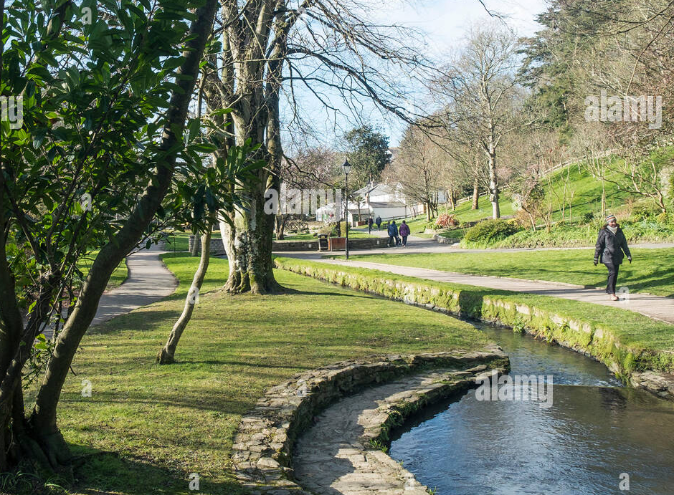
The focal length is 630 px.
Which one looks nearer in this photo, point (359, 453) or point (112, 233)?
point (112, 233)

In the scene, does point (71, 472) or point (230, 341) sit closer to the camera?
point (71, 472)

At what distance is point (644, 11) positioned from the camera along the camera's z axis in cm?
1712

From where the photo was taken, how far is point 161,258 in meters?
30.4

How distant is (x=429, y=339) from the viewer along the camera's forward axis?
34.4 feet

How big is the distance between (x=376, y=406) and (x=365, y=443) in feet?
3.80

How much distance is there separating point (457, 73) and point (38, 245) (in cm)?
712

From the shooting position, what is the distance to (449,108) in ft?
31.0

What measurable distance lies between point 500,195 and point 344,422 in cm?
4553

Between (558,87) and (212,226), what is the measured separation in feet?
143

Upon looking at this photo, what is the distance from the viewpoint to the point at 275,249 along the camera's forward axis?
34436 millimetres

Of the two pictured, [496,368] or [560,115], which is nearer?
[496,368]

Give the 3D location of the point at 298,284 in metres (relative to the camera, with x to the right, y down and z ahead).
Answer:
(-1.10, 1.05, 17.88)

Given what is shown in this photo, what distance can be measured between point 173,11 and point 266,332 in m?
7.65

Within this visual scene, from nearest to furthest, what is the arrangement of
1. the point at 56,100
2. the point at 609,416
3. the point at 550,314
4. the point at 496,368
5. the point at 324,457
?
the point at 56,100 → the point at 324,457 → the point at 609,416 → the point at 496,368 → the point at 550,314

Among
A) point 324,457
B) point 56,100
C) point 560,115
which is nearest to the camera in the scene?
point 56,100

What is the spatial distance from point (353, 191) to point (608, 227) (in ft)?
136

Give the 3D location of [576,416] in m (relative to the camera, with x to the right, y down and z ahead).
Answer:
(2.71, 1.93, 7.40)

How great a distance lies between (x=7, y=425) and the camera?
3864 mm

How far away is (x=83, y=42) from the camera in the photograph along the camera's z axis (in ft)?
11.1

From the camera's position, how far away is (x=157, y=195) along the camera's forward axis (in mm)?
3532

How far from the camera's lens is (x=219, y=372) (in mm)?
7609

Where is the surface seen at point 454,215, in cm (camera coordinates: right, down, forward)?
(848, -230, 4644)
